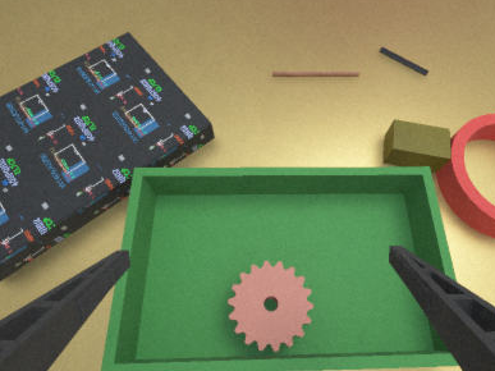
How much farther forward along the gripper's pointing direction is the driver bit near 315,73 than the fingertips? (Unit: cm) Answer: 18.3 centimeters
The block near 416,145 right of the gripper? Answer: yes
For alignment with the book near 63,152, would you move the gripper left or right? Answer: left
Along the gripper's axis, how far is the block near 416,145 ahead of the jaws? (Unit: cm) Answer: 11.9 centimeters
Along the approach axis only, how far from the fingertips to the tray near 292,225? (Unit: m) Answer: 0.100 meters
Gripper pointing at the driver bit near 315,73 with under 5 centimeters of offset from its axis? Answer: no
